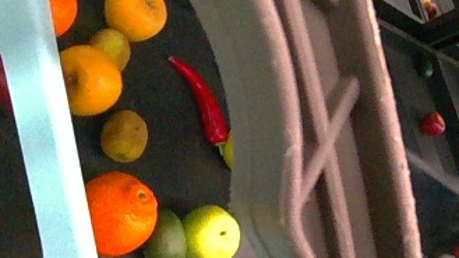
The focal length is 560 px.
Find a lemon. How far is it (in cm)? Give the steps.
Pixel: (123, 135)
Opposite edges: (124, 110), (124, 162)
Apparent size = 162 - 110 = 52 px
Real size ~ 6.1 cm
Depth = focal length * real size / apparent size = 560 * 6.1 / 52 = 65.7 cm
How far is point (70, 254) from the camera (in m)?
0.24
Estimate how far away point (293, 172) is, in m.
0.06
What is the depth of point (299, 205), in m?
0.06
